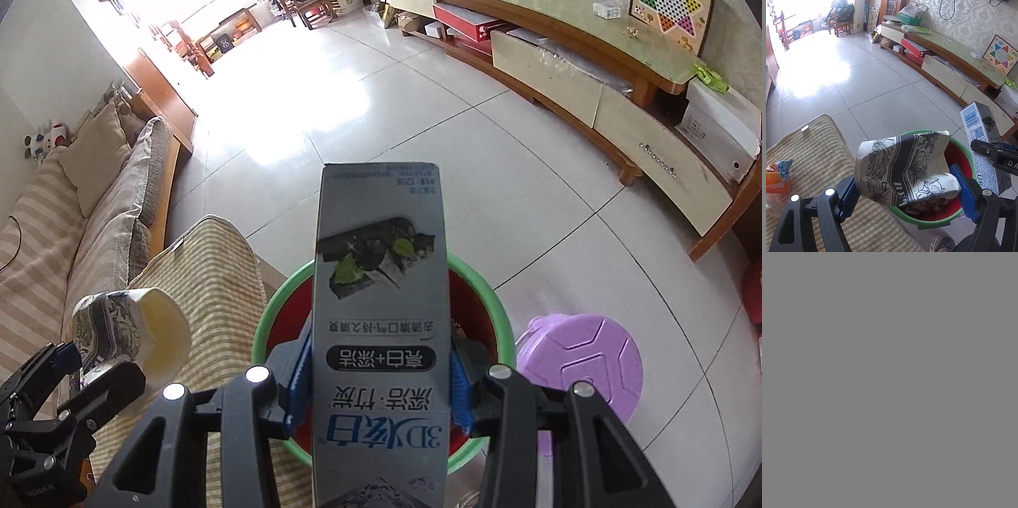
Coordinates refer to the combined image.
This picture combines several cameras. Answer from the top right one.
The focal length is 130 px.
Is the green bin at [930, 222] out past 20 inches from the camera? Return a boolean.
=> False
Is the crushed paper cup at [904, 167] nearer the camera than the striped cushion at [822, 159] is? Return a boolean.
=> True
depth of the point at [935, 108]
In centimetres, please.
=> 100.7 centimetres.
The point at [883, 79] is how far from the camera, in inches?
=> 47.1 inches.
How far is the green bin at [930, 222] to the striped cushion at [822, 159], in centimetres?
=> 26.9 centimetres.
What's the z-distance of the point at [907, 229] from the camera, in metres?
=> 0.518 metres.
